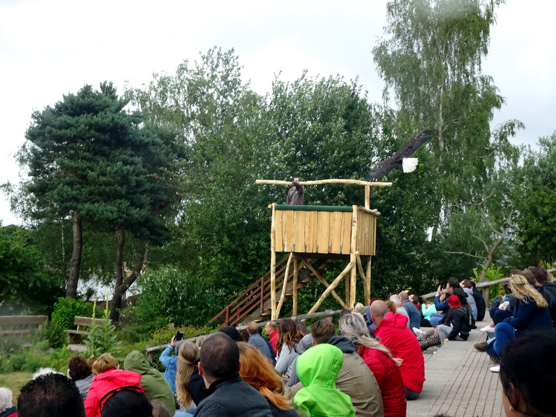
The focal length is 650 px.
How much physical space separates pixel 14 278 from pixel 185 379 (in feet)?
79.3

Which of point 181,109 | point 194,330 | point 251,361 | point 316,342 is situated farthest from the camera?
point 181,109

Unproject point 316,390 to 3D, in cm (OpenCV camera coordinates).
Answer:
(25, 120, 430)

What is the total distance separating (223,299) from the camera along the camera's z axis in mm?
25469

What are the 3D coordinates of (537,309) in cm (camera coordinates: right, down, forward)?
(301, 117, 754)

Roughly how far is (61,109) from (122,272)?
9.57 metres

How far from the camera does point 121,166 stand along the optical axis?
29.1m

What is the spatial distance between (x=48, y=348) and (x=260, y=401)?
20.4 m

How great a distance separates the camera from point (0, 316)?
24.7 m

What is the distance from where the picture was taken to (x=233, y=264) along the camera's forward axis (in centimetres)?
2556

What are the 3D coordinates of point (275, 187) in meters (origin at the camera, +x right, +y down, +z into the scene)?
(-0.09, -0.80, 24.31)

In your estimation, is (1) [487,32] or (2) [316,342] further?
(1) [487,32]

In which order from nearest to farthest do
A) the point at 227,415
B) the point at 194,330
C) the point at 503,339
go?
the point at 227,415, the point at 503,339, the point at 194,330

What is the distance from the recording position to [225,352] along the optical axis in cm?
354

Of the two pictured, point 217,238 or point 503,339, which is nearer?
point 503,339

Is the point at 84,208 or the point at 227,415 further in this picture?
the point at 84,208

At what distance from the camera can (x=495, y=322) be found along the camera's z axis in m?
9.50

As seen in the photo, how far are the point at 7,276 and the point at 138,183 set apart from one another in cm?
695

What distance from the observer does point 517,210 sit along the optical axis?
25.9 metres

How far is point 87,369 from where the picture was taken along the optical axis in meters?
6.40

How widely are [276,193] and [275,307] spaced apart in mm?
7244

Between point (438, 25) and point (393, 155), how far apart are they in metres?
16.5

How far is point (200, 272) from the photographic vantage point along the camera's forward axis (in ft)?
86.0
